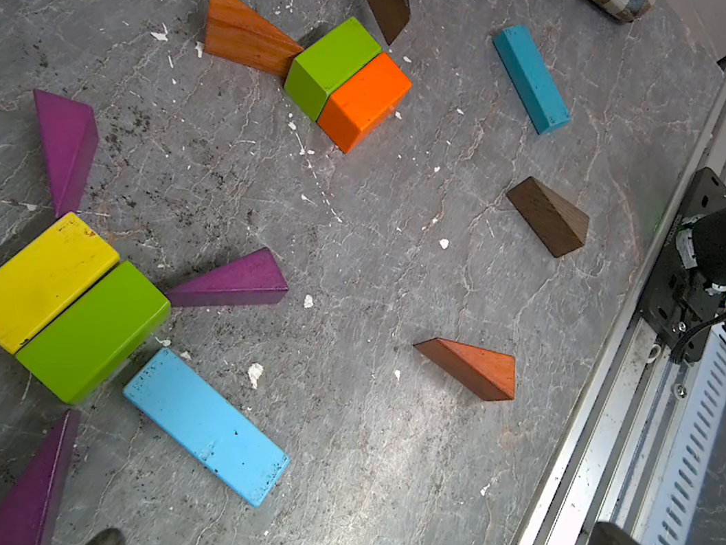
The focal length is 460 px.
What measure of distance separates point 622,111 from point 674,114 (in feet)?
0.269

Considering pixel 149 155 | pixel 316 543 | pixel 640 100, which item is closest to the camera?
pixel 316 543

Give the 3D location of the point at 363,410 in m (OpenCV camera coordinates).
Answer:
(0.000, 0.079, 0.275)

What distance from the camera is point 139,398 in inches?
8.56

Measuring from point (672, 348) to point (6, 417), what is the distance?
1.537 feet

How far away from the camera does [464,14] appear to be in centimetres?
40.9

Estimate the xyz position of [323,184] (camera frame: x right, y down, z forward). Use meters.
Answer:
(-0.026, -0.054, 0.308)

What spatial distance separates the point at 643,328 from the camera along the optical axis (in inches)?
15.42

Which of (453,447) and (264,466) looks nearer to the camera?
(264,466)

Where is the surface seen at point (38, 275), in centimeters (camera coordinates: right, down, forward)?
(-14.5, 0.2, 20.3)

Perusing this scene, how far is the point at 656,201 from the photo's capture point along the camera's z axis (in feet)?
1.466

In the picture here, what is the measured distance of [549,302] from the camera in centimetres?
35.8

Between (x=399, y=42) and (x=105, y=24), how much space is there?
0.672ft

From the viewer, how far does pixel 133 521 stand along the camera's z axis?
0.702ft

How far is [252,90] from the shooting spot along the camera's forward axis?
1.005 ft

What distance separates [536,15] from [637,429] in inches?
14.03

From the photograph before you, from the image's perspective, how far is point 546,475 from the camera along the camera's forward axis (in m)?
0.313

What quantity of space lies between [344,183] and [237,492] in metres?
0.190

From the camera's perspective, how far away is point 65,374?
0.196 meters

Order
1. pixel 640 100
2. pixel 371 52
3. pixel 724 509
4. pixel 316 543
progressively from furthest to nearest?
pixel 640 100 → pixel 724 509 → pixel 371 52 → pixel 316 543

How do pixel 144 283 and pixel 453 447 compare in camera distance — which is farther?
pixel 453 447

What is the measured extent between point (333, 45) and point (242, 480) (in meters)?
0.251

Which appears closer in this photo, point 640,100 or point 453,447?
point 453,447
